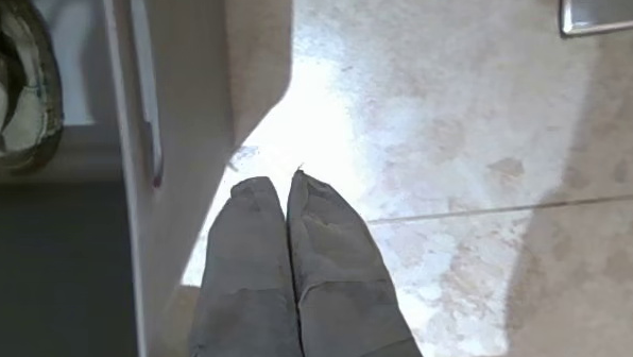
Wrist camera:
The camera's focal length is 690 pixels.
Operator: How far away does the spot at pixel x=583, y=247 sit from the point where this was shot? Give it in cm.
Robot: Around 56.3 cm.
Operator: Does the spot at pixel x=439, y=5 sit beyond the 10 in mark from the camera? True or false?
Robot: True.
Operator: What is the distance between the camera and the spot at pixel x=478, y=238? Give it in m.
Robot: Around 0.564 m.
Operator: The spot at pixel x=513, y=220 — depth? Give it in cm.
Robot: Around 55.9 cm.
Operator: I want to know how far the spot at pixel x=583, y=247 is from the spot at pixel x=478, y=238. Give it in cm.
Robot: Around 8.0 cm.
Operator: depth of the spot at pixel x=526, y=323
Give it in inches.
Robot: Around 23.1 in.
